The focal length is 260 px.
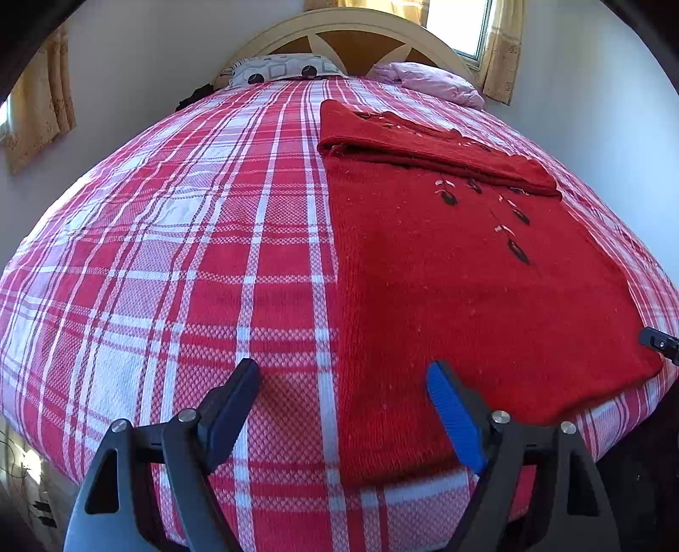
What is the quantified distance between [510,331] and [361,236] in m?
0.112

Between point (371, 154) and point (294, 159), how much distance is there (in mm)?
89

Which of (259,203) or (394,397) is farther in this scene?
(259,203)

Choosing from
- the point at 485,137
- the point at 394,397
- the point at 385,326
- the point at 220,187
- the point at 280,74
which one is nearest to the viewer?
the point at 394,397

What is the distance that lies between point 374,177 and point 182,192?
196mm

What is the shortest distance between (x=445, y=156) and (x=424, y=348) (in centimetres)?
26.9

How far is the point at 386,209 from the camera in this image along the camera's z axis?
200 millimetres

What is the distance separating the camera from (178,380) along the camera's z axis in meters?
0.109

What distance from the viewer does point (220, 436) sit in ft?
0.215

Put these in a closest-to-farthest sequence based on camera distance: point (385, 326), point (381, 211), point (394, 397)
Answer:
point (394, 397), point (385, 326), point (381, 211)

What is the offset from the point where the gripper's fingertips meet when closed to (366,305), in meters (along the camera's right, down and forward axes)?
(0.013, -0.028, 0.003)

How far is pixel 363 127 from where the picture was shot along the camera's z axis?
11.08 inches

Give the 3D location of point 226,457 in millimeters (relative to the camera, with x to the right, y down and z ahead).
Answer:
(-37, 53, 65)

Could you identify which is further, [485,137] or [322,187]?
[485,137]

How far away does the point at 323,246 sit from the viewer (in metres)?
0.177

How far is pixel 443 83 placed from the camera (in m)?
0.952

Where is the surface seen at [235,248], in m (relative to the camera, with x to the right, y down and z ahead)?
(-0.073, -0.030, 0.167)

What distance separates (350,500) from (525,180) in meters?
0.415

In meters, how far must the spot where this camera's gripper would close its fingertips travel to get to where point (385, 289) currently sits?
0.045

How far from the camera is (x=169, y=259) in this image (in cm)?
15.5

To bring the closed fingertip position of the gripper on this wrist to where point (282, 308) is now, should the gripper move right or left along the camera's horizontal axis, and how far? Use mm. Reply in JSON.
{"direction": "left", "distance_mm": 32}

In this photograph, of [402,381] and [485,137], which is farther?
[485,137]

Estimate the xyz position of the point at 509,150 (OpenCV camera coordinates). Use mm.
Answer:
(398, -337, 458)

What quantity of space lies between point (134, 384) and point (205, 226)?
129 mm

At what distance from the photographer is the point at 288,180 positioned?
0.774ft

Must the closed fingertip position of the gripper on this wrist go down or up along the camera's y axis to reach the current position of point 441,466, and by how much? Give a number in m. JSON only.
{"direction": "down", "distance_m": 0.042}

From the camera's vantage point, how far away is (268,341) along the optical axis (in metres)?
0.127
